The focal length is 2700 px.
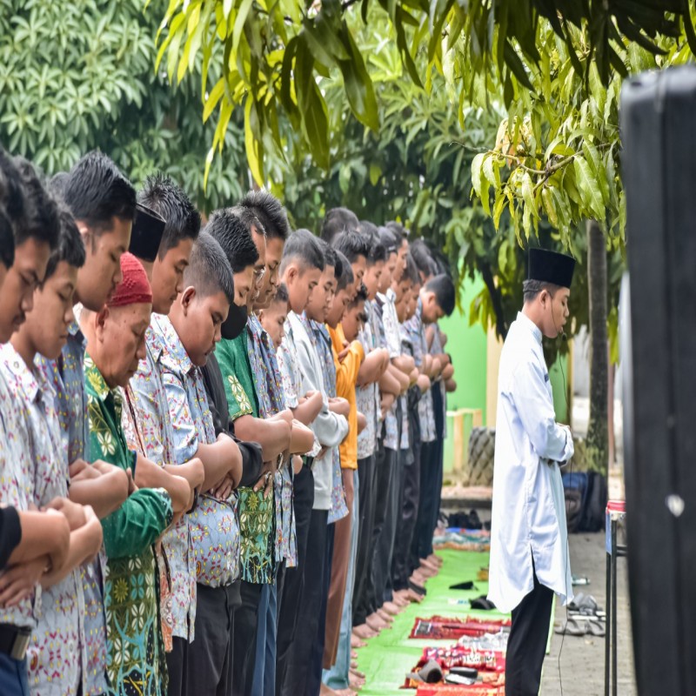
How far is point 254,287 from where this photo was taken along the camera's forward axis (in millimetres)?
10625

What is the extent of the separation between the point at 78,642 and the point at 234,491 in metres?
3.58

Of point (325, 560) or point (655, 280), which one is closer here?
point (655, 280)

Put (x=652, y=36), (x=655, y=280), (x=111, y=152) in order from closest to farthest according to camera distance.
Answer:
(x=655, y=280) → (x=652, y=36) → (x=111, y=152)

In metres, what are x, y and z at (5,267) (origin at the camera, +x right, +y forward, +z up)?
(-0.68, 5.38, 0.16)

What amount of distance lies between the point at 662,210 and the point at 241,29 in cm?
211

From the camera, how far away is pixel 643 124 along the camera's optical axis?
350 centimetres

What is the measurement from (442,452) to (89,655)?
1886cm

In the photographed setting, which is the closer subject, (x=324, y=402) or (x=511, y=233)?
(x=324, y=402)

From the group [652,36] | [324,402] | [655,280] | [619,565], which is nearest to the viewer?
[655,280]

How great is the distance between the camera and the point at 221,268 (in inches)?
368

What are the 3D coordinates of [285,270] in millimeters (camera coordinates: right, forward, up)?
(-307, 13344, 385)

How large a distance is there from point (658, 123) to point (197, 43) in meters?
2.96

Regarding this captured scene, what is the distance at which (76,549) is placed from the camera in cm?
588

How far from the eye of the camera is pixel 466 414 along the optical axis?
36.2 meters

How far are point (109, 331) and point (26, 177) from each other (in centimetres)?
155

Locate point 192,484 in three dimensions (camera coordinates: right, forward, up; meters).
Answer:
(-0.47, 8.21, -0.41)

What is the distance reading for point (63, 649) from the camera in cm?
615

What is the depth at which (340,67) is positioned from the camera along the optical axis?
5.50 metres

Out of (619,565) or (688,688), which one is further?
(619,565)

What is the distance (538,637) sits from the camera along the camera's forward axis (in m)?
13.7

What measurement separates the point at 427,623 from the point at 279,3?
13.5m

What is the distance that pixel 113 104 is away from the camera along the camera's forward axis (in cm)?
2578
